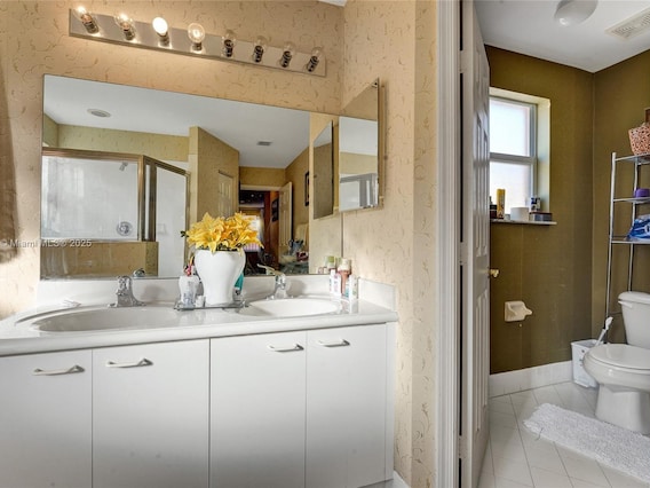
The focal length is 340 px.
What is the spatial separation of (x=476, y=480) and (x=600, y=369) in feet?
3.78

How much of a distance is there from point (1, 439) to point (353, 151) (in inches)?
70.8

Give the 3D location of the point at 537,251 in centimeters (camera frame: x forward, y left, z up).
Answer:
(258, -158, -6)

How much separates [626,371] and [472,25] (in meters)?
2.02

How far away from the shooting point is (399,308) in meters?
1.48

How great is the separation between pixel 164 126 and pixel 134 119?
135mm

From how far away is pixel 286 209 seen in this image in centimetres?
191

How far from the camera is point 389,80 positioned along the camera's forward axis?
1580 mm

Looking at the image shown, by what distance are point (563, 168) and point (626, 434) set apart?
1.80 metres

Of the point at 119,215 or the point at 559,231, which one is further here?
the point at 559,231

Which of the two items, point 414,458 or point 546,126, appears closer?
point 414,458

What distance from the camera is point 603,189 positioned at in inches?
108

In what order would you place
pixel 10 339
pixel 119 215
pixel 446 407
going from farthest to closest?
1. pixel 119 215
2. pixel 446 407
3. pixel 10 339

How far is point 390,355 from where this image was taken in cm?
148

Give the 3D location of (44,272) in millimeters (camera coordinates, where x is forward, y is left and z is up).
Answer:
(1481, 1284, -128)

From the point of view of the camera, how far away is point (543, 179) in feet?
8.70

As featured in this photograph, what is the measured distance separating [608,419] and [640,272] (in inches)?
43.9

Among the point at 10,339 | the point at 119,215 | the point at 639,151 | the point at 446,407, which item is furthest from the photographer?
the point at 639,151

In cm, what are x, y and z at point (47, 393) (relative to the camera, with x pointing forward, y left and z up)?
(102, 87, -47)

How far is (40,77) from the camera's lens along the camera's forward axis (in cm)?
147

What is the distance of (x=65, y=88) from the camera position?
1504mm

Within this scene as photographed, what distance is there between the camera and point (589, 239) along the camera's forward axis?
2.79 meters

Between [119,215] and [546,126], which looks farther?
[546,126]
